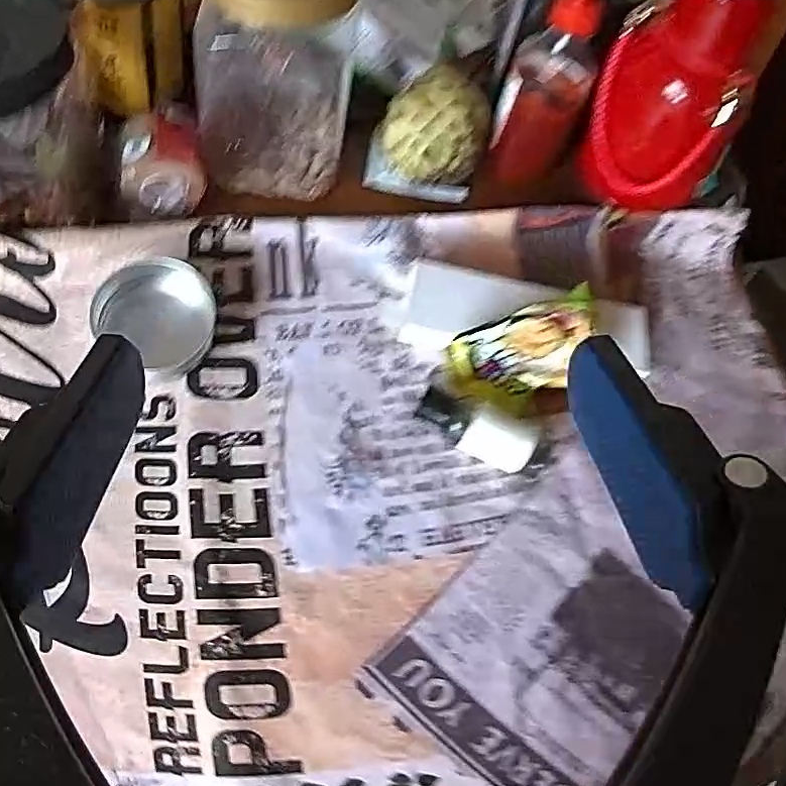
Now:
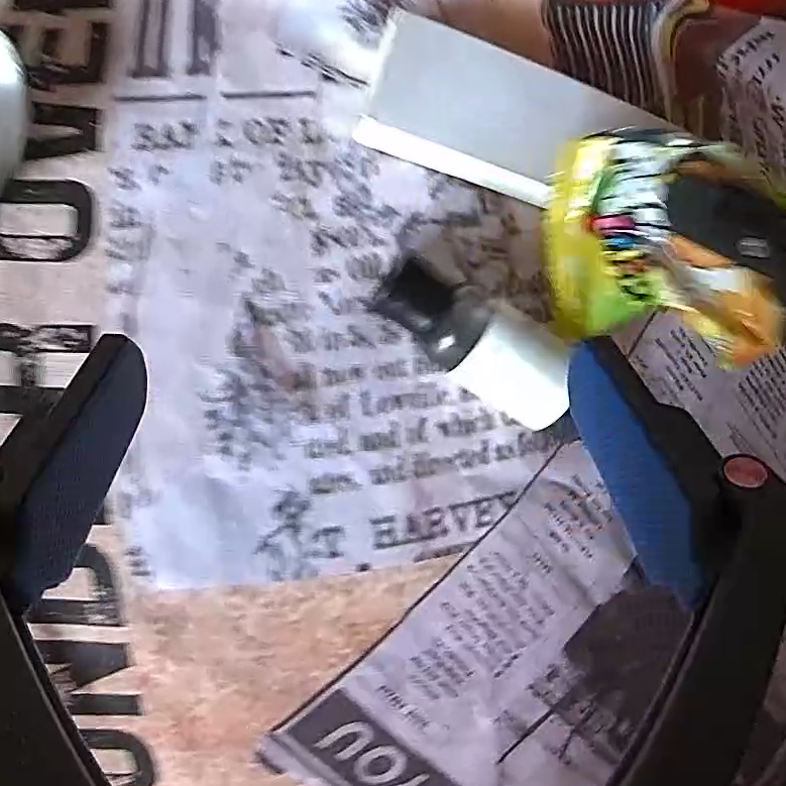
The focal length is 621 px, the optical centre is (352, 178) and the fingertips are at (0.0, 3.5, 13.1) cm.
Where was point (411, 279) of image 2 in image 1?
[433, 397]
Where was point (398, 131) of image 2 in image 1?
[423, 322]
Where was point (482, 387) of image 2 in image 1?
[478, 451]
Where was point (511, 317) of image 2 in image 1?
[492, 410]
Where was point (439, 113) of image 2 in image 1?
[447, 309]
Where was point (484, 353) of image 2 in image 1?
[476, 430]
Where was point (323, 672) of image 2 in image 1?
[397, 623]
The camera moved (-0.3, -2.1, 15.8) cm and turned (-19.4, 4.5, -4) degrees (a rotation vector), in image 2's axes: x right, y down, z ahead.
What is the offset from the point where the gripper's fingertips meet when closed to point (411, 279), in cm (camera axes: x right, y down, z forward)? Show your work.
Same point in image 1: (433, 397)
Lens distortion: too large to triangulate
Depth ≈ 17.0 cm
Right of the camera = (x - centre x) * depth / focal length = (411 - 352) * 17.0 / 621 = 1.6 cm
Down from the camera = (y - centre y) * depth / focal length = (279 - 178) * 17.0 / 621 = 2.8 cm
From the fingertips = (right, down, depth) - fingertips = (1.6, 2.8, 17.0) - (0.0, 3.5, 13.1) = (1.6, -0.7, 3.9) cm
Between the fingers? no
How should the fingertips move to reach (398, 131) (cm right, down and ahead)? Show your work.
Same point in image 1: (423, 322)
Lens distortion: too large to triangulate
Depth ≈ 19.3 cm
Right of the camera = (x - centre x) * depth / focal length = (398 - 352) * 19.3 / 621 = 1.4 cm
Down from the camera = (y - centre y) * depth / focal length = (131 - 178) * 19.3 / 621 = -1.5 cm
From the fingertips = (right, down, depth) - fingertips = (1.4, -1.5, 19.3) - (0.0, 3.5, 13.1) = (1.4, -5.0, 6.2) cm
Between the fingers? no
